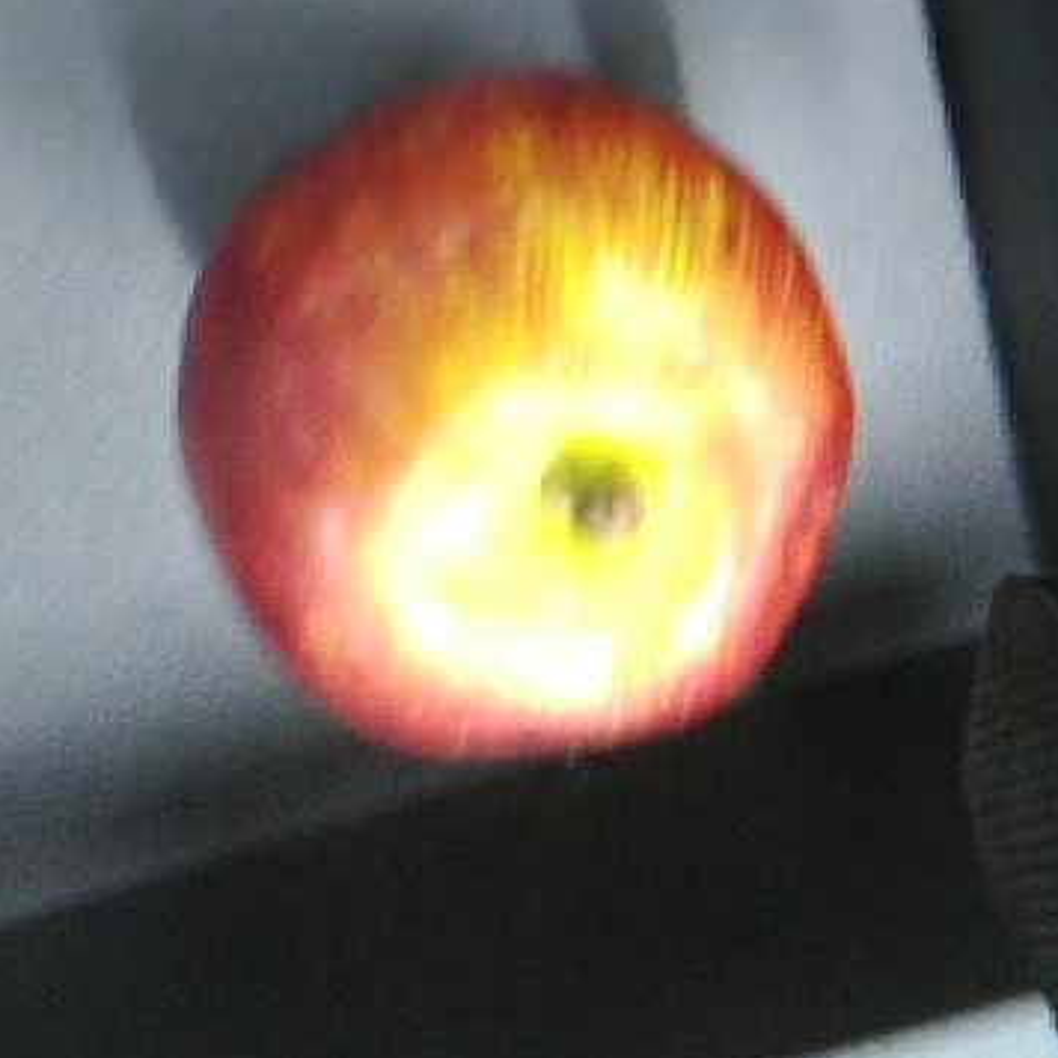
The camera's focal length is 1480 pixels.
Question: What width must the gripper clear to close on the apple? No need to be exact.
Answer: around 7 cm

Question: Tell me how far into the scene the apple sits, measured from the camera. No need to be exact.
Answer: around 14 cm

